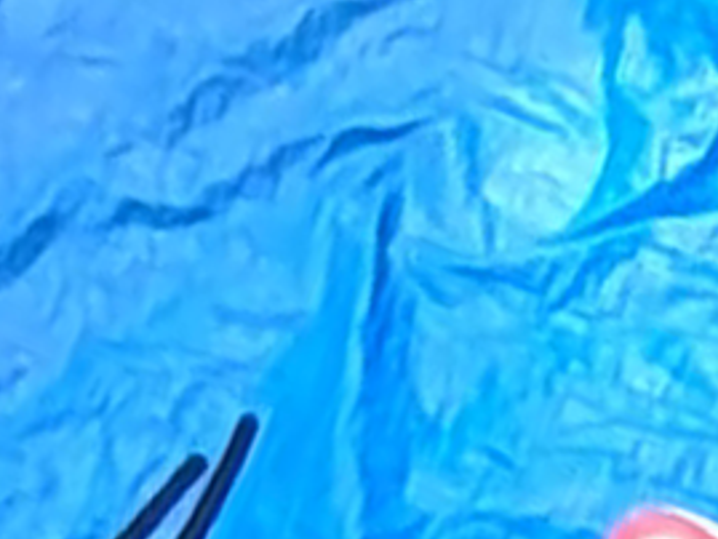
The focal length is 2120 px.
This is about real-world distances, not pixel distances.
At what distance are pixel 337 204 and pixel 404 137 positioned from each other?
64 millimetres

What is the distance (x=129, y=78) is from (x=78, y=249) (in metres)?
0.143

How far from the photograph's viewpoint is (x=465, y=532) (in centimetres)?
103.1

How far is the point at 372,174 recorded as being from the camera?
123.2 centimetres

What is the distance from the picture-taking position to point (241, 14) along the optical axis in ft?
4.434

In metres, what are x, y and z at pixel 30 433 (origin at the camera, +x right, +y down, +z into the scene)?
(-0.171, 0.086, 1.147)

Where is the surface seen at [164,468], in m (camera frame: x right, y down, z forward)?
(-0.099, 0.102, 1.112)

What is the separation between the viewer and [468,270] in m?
1.168

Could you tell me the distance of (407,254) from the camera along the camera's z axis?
1182mm

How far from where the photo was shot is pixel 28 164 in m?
1.285

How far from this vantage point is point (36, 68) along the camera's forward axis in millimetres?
1347

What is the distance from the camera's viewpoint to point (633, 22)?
1270mm

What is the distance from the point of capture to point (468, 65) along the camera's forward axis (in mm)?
1280

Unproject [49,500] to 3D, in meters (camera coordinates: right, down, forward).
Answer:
(-0.156, 0.117, 1.111)
